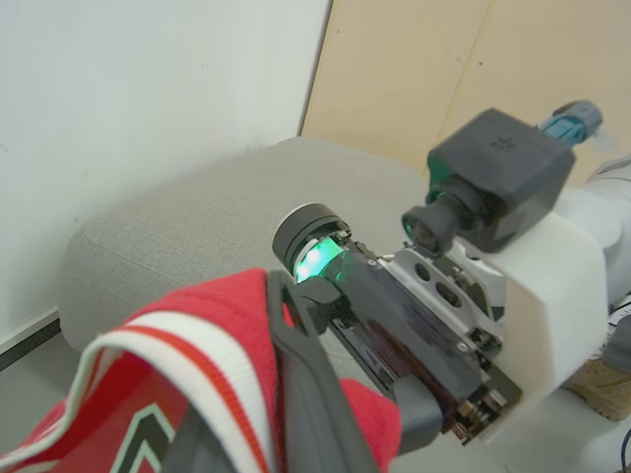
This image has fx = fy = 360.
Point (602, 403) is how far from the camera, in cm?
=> Roughly 98.8 centimeters from the viewpoint.
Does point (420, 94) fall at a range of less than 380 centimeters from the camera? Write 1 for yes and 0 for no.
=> 1
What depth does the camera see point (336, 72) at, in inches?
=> It's roughly 67.2 inches from the lens.
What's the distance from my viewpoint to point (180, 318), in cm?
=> Point (180, 318) sits about 7.1 centimeters away.
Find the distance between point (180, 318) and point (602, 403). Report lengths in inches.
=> Around 49.8 inches, point to point.
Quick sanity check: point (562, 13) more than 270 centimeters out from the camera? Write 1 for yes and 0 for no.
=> 0
